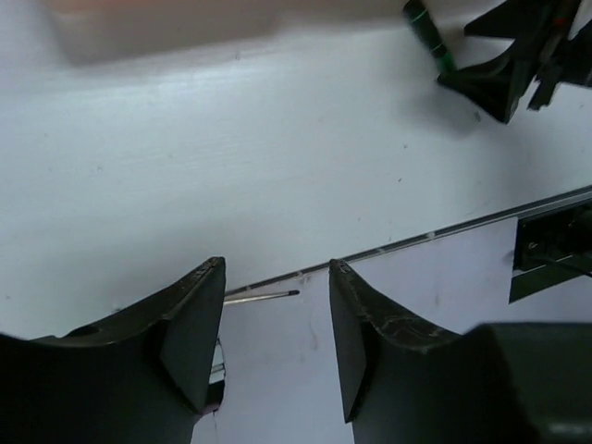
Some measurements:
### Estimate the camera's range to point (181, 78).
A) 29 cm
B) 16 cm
A

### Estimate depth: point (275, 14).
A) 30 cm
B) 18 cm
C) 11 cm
A

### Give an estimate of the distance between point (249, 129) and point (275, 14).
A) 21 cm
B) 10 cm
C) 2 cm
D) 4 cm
B

